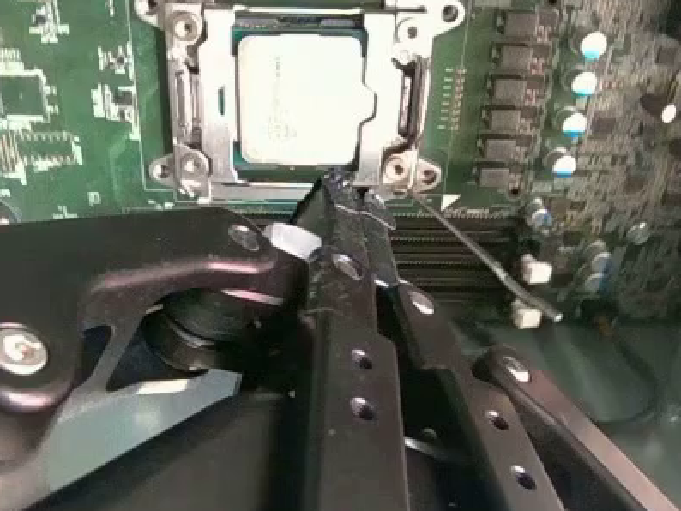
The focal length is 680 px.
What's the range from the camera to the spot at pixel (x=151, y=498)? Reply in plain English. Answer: The spot at pixel (x=151, y=498) sits about 6.4 cm away.
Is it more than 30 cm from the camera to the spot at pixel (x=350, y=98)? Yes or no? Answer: No
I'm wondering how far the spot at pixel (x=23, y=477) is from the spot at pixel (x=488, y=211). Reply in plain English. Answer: 20.9 cm or so.
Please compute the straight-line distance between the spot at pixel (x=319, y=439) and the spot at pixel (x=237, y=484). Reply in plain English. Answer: Best guess: 1.0 cm.
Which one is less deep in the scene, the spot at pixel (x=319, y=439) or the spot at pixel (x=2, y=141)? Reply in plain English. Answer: The spot at pixel (x=319, y=439).
